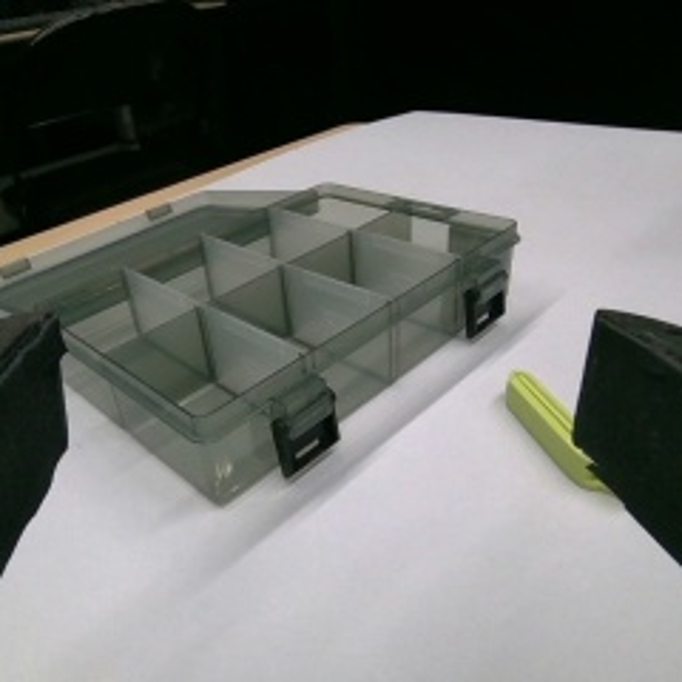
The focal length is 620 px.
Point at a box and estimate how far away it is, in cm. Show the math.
Position in the image: (197, 350)
Edge pixels: (83, 396), (515, 231)
Apparent size = √((515 - 83)² + (396 - 231)²) = 462 px
Real size ≈ 21.2 cm
Distance from the camera = focal length × real size / apparent size = 620 × 21.2 / 462 = 28.5 cm
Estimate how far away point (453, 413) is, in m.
0.244
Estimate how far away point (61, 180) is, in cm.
139.8
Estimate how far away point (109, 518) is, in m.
0.214
